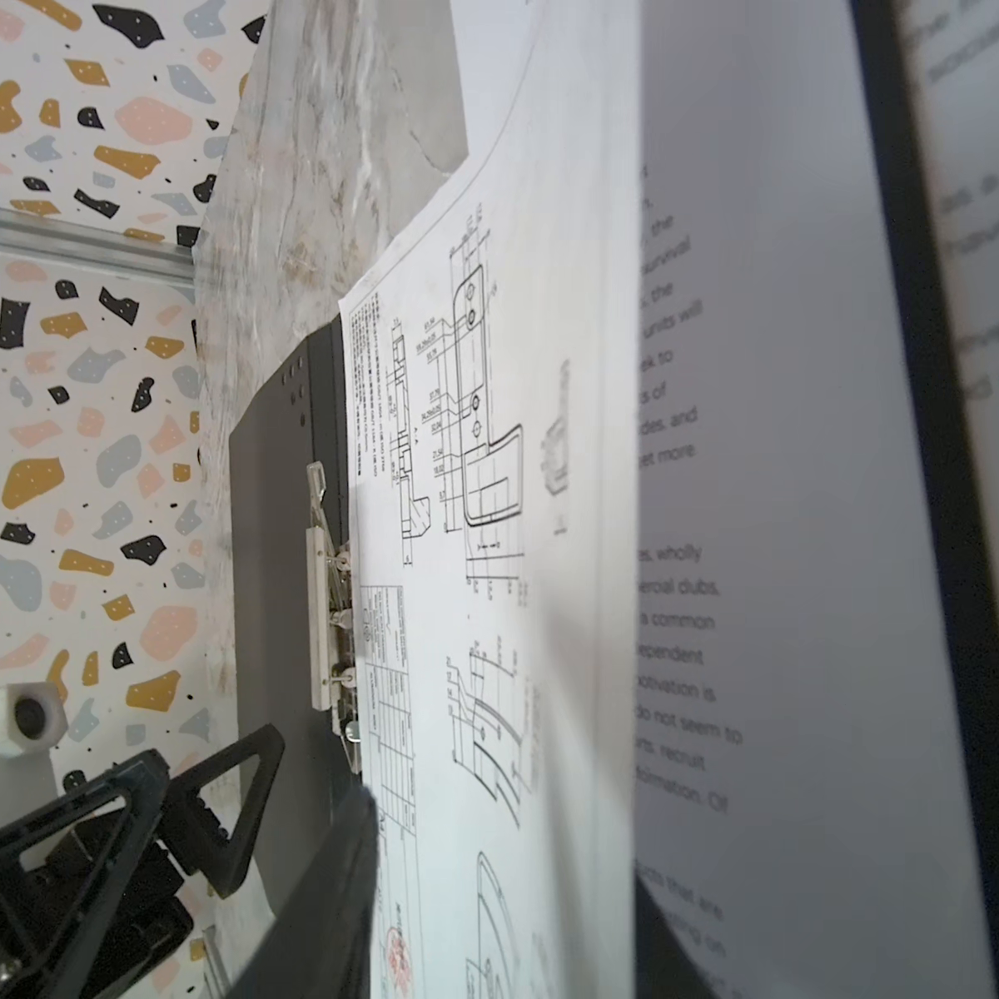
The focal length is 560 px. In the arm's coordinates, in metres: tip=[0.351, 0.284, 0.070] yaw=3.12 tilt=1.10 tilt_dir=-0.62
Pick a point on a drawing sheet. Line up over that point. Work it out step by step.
Drawing sheet: pixel (487, 317)
Going straight down, the gripper lands at: (650, 753)
Offset right in the image: about -0.054 m
Offset up in the image: about 0.105 m
Image right, in the arm's axes = (cos(yaw), sin(yaw)) = (cos(3.12), sin(3.12)) = (-1.000, 0.022)
Image up, in the arm's axes = (-sin(yaw), cos(yaw)) = (-0.022, -1.000)
Move = offset right * image right + offset up * image up = -0.054 * (-1.000, 0.022) + 0.105 * (-0.022, -1.000) = (0.052, -0.106) m
Target = tip + move = (0.351, 0.284) + (0.052, -0.106) = (0.403, 0.178) m
Distance to move = sqrt(0.052^2 + (-0.106)^2) = 0.118 m
Already lined up (within 0.02 m)? 0.118 >= 0.02, so no
